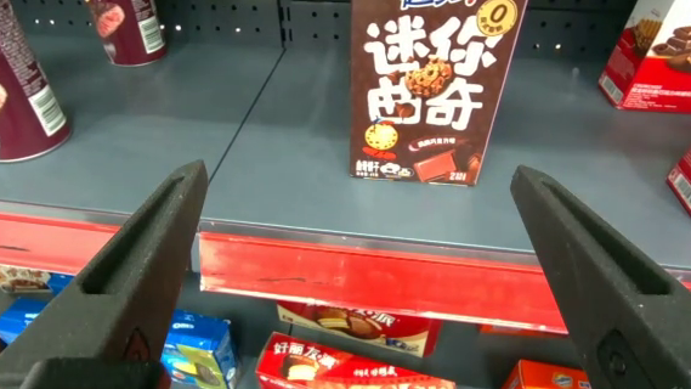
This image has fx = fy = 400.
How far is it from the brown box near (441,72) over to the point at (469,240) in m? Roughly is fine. roughly 0.10 m
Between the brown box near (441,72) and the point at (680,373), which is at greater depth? the brown box near (441,72)
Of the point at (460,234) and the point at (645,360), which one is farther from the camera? the point at (460,234)
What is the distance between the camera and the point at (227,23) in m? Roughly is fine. roughly 0.44 m
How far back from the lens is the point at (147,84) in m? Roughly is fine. roughly 0.39 m
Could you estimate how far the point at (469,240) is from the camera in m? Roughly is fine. roughly 0.24 m
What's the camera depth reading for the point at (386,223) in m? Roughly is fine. roughly 0.25 m
